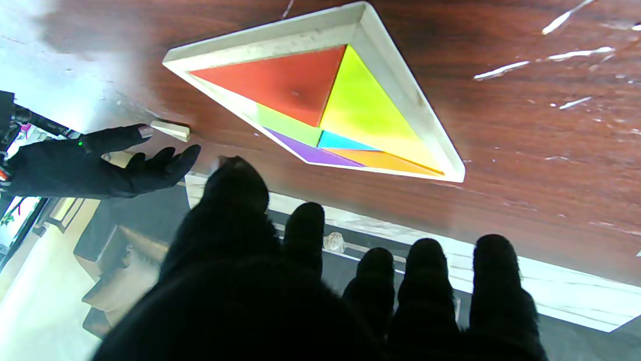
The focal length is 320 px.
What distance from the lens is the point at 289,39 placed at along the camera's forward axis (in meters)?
0.143

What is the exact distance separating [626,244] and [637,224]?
6.3 cm

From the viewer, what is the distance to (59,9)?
0.689ft

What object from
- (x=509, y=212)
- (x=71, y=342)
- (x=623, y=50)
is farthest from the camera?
(x=71, y=342)

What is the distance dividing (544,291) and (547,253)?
0.125 metres

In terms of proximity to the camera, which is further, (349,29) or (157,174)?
(157,174)

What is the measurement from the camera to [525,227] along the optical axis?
12.04 inches

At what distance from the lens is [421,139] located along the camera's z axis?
0.190 metres

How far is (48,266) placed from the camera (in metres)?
0.782

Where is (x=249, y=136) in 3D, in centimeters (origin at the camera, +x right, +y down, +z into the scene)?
(-7.1, -4.5, 32.6)

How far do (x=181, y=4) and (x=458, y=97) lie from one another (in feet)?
0.482

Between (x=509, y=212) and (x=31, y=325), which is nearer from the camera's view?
(x=509, y=212)

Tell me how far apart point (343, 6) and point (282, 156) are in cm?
23.7

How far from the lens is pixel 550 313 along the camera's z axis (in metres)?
0.464

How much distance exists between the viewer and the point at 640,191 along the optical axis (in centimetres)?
18.0

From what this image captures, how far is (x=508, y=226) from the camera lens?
12.53 inches

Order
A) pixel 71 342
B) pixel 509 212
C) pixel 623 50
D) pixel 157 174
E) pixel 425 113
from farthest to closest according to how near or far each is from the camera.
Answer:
1. pixel 71 342
2. pixel 157 174
3. pixel 509 212
4. pixel 425 113
5. pixel 623 50

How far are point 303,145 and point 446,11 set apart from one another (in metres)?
0.164

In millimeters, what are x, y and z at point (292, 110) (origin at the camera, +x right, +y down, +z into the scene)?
(-18, -46, 210)

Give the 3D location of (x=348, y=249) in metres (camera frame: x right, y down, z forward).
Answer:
(0.055, 0.129, 0.604)

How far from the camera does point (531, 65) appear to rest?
0.122 m

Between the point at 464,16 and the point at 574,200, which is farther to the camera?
the point at 574,200

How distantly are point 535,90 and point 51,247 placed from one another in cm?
102.1
